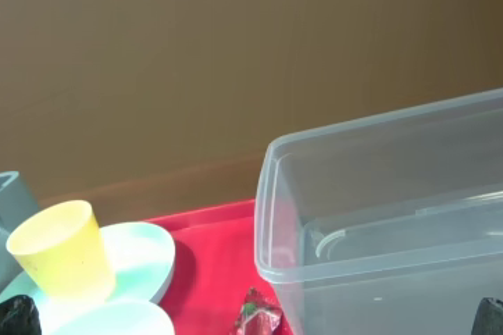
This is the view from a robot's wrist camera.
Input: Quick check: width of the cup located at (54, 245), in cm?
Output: Approximately 6.7 centimetres.
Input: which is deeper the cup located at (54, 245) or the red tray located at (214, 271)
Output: The red tray.
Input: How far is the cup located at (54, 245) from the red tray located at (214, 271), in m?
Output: Approximately 0.140 metres.
